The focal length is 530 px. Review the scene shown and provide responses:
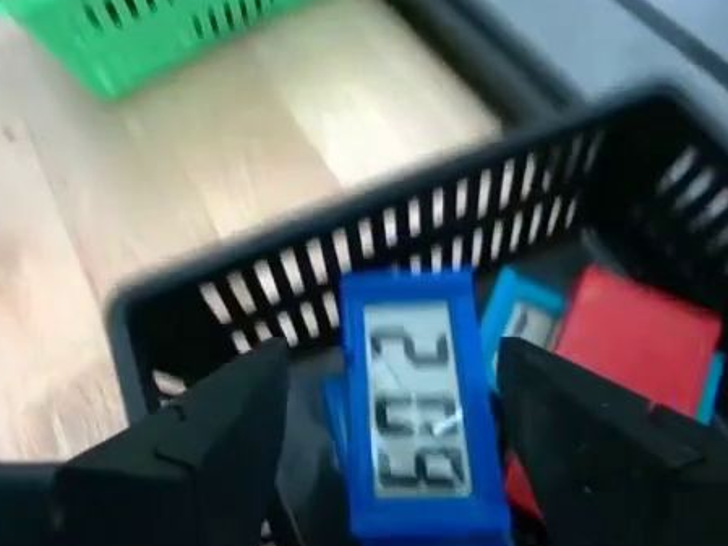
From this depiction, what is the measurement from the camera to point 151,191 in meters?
0.194

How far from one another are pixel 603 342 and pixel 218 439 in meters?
0.104

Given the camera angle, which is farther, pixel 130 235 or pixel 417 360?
pixel 130 235

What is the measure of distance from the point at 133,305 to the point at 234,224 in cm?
7.4

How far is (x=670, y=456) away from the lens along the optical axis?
0.203 feet

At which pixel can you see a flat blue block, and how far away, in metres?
(412,399), 0.127 metres

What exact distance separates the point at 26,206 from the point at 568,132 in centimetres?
19.0

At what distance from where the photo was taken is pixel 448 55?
0.700 feet

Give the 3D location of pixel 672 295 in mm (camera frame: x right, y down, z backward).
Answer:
(92, 7, -160)

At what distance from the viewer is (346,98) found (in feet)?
0.692

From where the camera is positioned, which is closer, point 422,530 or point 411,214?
point 422,530

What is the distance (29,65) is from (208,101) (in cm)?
8.8

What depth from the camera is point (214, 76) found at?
217 millimetres

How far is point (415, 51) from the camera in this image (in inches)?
8.64

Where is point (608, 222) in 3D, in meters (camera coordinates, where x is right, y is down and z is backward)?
(0.078, -0.016, -0.171)

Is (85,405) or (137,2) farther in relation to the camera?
(137,2)

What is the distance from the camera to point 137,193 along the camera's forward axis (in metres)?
0.194

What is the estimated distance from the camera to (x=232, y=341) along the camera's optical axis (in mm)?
145
